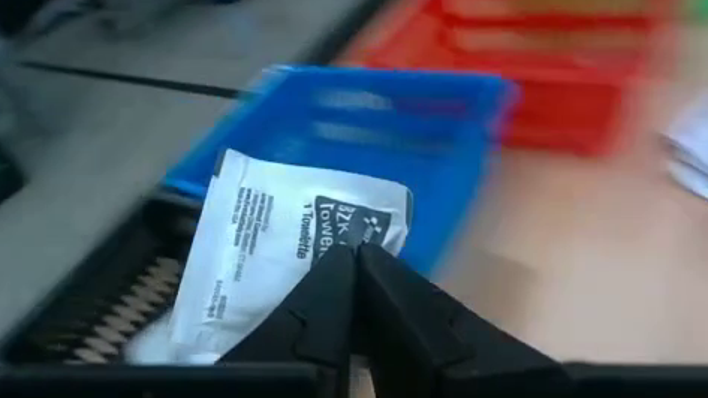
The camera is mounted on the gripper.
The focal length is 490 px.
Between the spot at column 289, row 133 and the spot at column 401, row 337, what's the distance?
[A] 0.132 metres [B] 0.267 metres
[B]
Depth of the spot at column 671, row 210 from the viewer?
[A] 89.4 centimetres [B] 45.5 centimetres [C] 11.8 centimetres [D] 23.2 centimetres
[D]
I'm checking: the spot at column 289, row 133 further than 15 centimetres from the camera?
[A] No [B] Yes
[B]
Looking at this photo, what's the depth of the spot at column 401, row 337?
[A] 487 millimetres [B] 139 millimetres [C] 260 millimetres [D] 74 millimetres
[D]
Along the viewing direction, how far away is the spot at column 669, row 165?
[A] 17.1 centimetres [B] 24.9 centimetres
[B]
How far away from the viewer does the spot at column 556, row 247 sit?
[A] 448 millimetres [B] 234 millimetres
[B]
